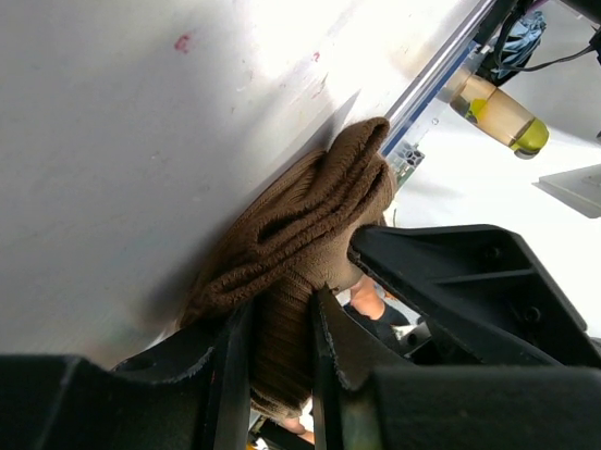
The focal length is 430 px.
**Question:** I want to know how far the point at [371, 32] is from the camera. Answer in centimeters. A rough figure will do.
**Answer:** 11

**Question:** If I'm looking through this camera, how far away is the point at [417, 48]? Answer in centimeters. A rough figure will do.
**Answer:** 18

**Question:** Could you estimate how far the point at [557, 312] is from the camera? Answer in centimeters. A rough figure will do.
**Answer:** 15

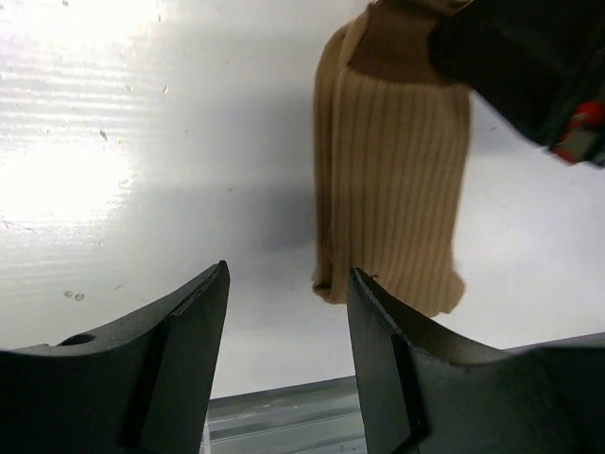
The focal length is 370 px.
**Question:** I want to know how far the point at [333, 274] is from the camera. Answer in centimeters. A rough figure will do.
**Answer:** 20

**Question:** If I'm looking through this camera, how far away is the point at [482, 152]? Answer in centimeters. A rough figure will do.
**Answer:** 22

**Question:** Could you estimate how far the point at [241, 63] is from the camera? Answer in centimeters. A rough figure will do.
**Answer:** 17

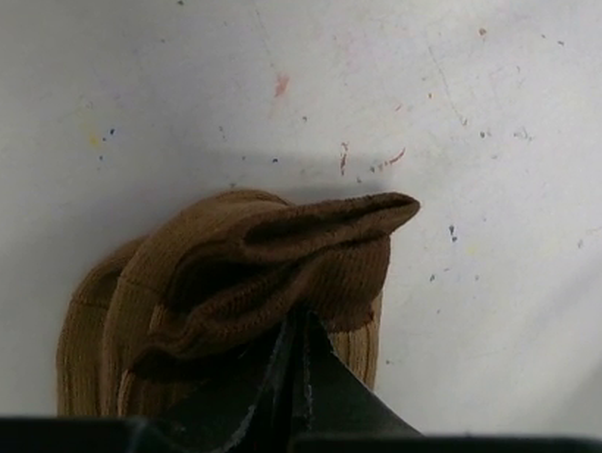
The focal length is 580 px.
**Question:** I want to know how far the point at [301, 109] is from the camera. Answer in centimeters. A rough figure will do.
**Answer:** 15

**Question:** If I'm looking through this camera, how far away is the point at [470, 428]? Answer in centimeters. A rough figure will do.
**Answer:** 21

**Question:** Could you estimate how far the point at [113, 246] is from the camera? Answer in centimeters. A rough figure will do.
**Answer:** 13

